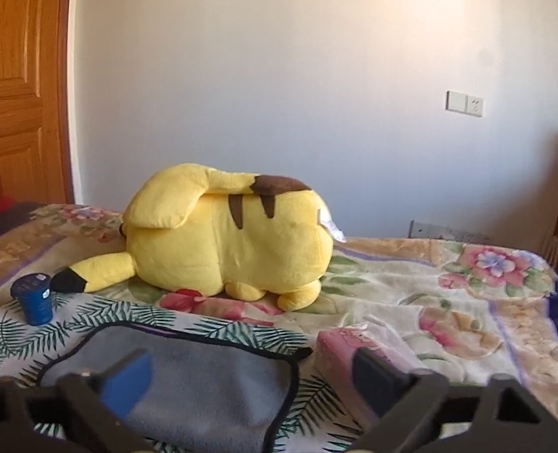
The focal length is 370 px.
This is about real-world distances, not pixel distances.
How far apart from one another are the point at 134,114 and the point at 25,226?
1060mm

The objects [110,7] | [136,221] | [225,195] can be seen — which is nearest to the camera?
[136,221]

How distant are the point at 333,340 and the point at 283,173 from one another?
1286 millimetres

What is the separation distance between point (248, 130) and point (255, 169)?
0.606ft

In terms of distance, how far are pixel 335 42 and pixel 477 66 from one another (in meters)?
0.626

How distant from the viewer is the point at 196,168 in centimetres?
65.6

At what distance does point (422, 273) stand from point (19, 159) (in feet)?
5.640

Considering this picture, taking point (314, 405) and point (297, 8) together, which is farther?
point (297, 8)

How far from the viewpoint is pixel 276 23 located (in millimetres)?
1437

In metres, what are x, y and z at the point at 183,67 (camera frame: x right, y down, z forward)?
(-0.430, -0.759, 1.572)

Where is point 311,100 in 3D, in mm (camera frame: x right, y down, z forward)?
(145, -548, 1526)

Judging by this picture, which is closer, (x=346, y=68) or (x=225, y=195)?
(x=225, y=195)

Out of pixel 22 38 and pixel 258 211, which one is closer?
pixel 258 211

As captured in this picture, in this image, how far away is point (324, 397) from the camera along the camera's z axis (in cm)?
40.7

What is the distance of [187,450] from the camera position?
31.5cm

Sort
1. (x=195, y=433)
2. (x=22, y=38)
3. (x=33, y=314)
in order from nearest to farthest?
(x=195, y=433) < (x=33, y=314) < (x=22, y=38)

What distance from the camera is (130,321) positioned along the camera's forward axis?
0.513 metres

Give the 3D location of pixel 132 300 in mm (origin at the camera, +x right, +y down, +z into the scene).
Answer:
(-254, 125, 591)

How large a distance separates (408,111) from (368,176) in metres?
0.344

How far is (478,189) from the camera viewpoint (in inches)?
58.49

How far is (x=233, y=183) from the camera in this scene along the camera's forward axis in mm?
639

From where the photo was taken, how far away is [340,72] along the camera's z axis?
1.463 metres

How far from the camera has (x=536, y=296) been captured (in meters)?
0.676
